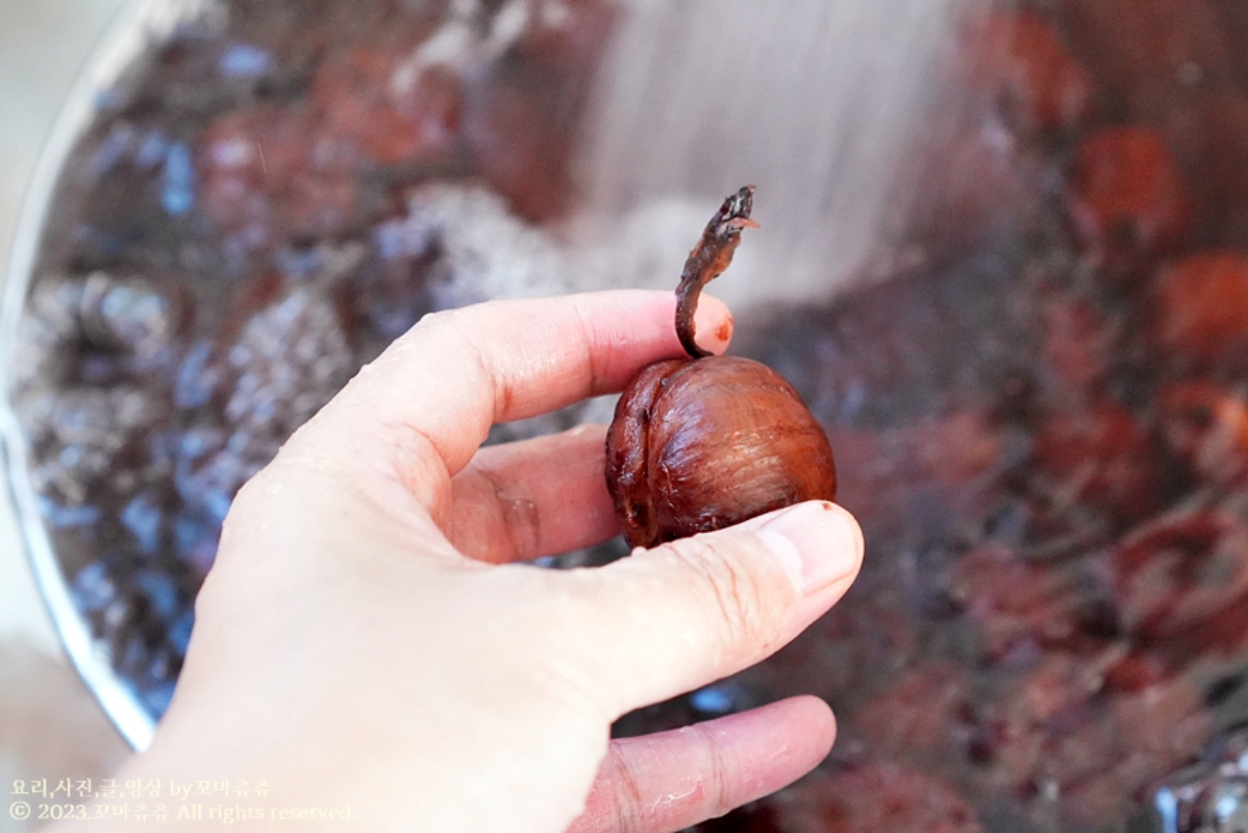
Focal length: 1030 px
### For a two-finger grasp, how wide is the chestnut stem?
Best guess: 0.6 centimeters.

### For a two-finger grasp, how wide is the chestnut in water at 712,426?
Best guess: 3.2 centimeters.

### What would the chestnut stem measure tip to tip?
Approximately 2.6 centimeters.

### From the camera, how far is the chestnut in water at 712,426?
Maybe 15.4 centimeters.

